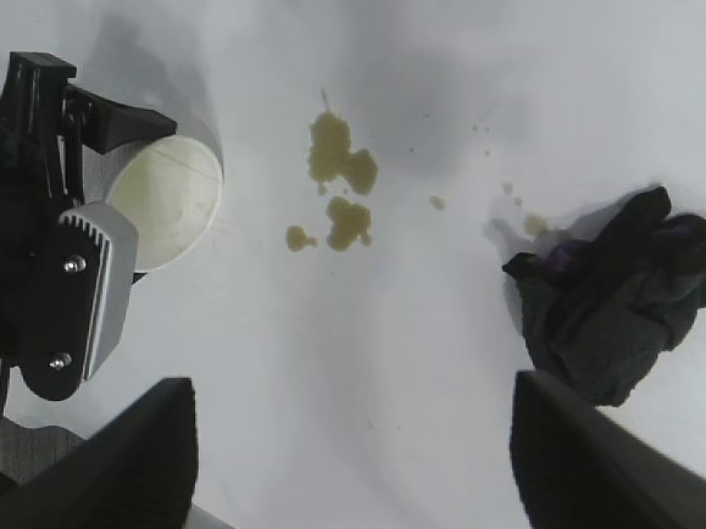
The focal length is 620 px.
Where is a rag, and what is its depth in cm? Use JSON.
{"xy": [618, 299], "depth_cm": 25.8}
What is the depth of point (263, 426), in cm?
40.7
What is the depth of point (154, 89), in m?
0.401
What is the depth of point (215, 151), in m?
0.389
